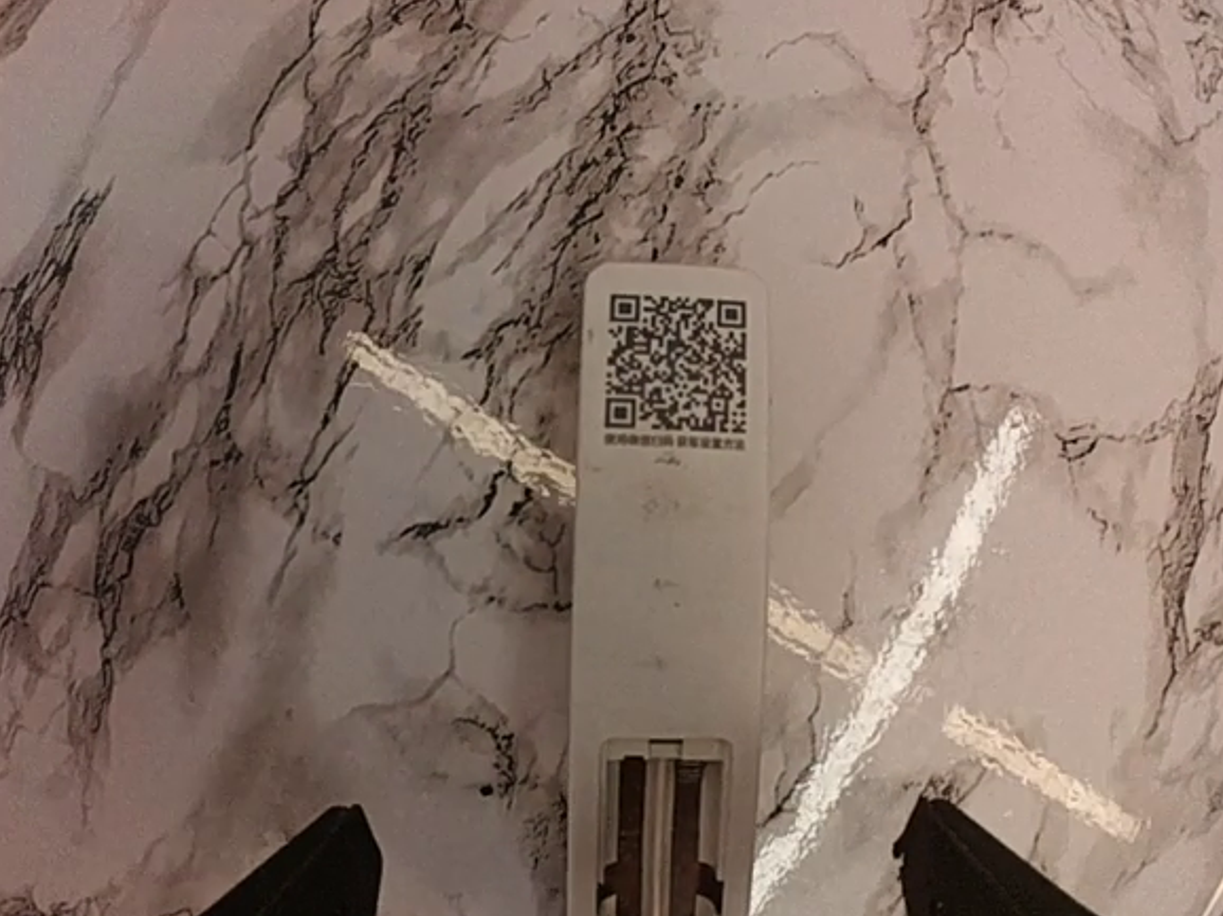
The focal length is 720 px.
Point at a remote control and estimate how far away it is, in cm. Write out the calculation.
Location: (671, 593)
Edges: (573, 616), (764, 622)
Size in the image = sqrt((764 - 573)**2 + (622 - 616)**2) = 191 px
Actual size ~ 3.4 cm
Distance from the camera = focal length * actual size / size in the image = 720 * 3.4 / 191 = 12.8 cm
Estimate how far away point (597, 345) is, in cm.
12.8
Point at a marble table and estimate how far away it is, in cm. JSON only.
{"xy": [238, 381], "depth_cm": 14.6}
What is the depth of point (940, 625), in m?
0.146
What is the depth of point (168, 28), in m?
0.155
